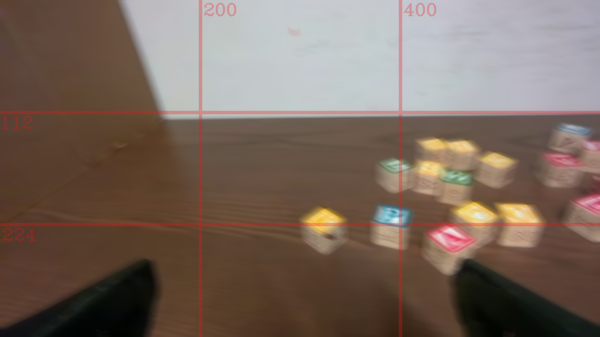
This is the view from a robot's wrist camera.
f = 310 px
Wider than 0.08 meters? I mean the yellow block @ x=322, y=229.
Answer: No.
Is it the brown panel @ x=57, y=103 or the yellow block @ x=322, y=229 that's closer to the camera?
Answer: The yellow block is nearer.
